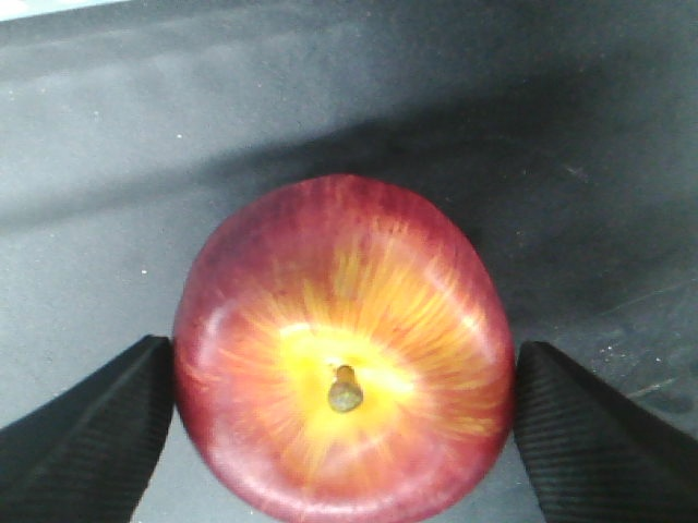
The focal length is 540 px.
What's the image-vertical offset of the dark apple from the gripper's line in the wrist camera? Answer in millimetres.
15 up
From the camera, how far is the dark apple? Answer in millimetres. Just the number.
103
